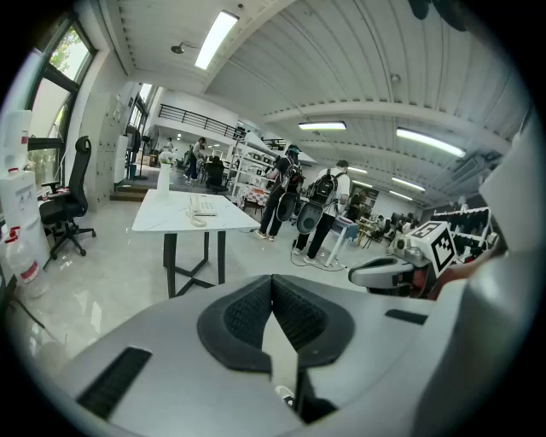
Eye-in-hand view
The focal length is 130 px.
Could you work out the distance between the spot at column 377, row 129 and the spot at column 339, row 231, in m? 2.62
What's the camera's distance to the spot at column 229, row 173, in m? 3.70
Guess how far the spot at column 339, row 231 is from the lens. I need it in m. 1.93
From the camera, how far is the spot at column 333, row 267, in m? 2.04
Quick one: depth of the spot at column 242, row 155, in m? 3.25
